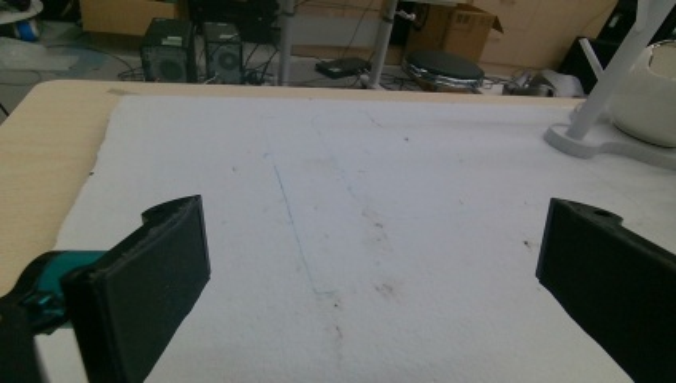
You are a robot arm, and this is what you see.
[request] Which one's nearer, the surface at (649, 232) or the surface at (405, 69)? Answer in a sentence.
[reply] Measured from the camera, the closer of the surface at (649, 232) and the surface at (405, 69) is the surface at (649, 232).
[request] Let me know the depth of the surface at (310, 267). Answer in cm. Answer in a sentence.
[reply] Measured from the camera, the surface at (310, 267) is 21 centimetres away.
[request] Next: the surface at (616, 351) or the surface at (571, 43), which is closer to the camera? Answer in a sentence.
[reply] Looking at the surface at (616, 351) and the surface at (571, 43), the camera sits closer to the surface at (616, 351).
[request] Can you tell me whether the surface at (302, 181) or the surface at (620, 40) is closer to the camera? Answer in a sentence.
[reply] Between the surface at (302, 181) and the surface at (620, 40), the lens is nearest to the surface at (302, 181).
